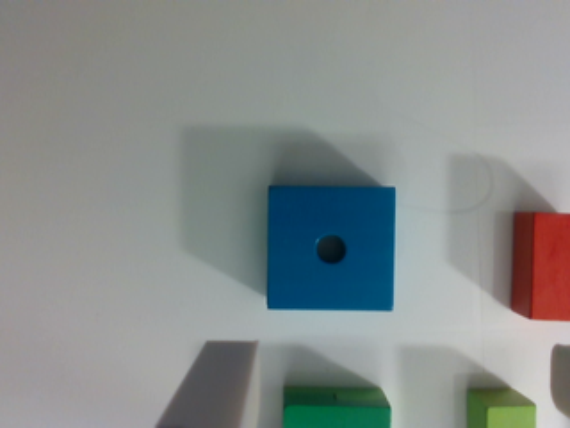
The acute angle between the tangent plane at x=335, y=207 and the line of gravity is 88 deg.
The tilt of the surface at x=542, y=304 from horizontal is 3 deg.
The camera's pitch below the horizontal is 88 deg.
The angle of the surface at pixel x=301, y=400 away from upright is 1 deg.
